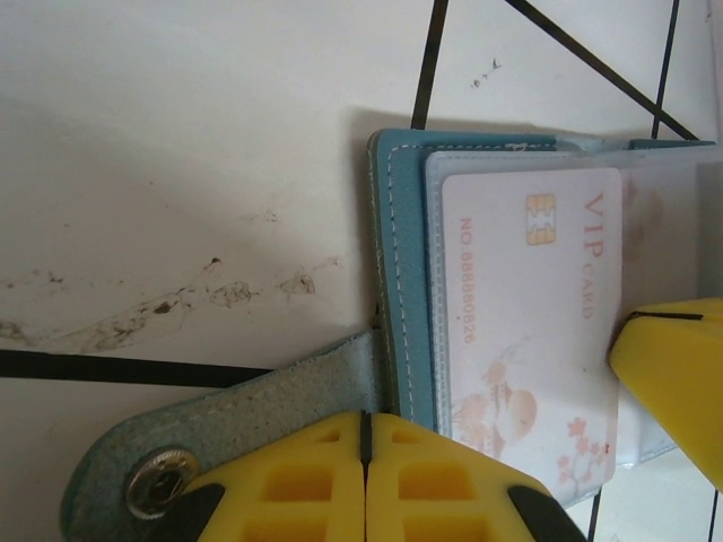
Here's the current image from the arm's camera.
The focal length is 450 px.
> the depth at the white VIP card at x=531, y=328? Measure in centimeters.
From where the picture was taken, the white VIP card at x=531, y=328 is about 10.4 cm away.
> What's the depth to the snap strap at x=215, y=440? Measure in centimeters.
Looking through the camera, the snap strap at x=215, y=440 is about 7.7 cm away.
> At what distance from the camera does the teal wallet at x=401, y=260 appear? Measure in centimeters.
From where the picture was taken, the teal wallet at x=401, y=260 is about 8.7 cm away.
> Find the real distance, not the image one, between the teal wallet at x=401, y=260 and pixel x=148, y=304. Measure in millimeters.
Going straight from the teal wallet at x=401, y=260 to pixel x=148, y=304 covers 46 mm.
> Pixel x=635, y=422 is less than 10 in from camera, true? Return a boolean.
true
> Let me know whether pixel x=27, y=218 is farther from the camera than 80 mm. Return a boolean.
false
